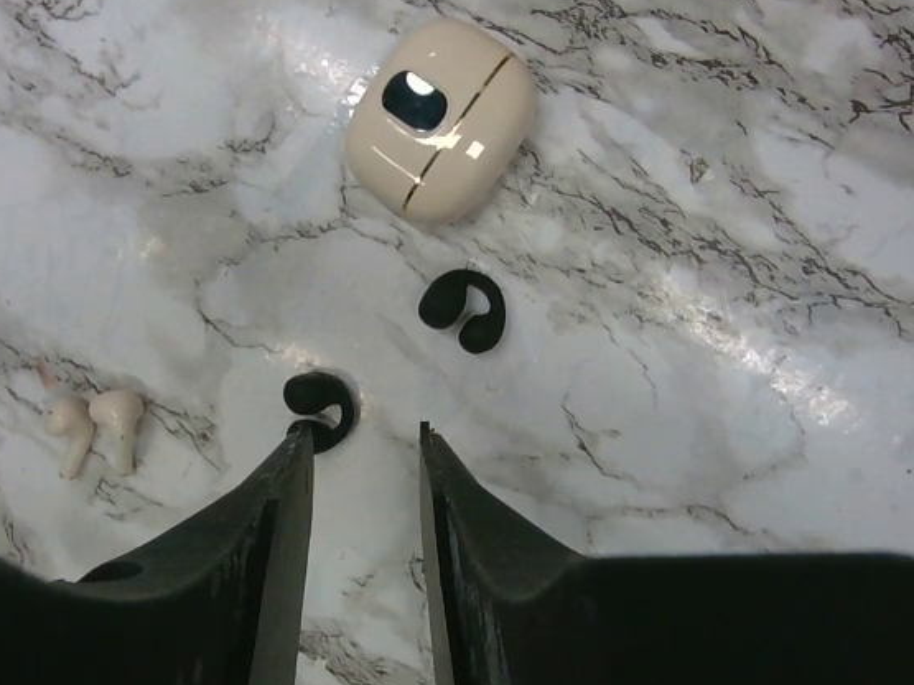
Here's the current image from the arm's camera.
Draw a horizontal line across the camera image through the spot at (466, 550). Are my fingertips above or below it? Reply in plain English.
In the camera image, the fingertips are above the spot at (466, 550).
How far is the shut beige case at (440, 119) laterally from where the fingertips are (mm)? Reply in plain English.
The sideways correction needed to align the end effector with the shut beige case at (440, 119) is 20 millimetres to the right.
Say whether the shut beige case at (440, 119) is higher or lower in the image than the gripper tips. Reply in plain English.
In the image, the shut beige case at (440, 119) appears higher than the gripper tips.
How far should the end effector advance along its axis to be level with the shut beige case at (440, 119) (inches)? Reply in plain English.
Counting only the direction the gripper points, the shut beige case at (440, 119) is ahead of the jaw tips by 3.2 inches.
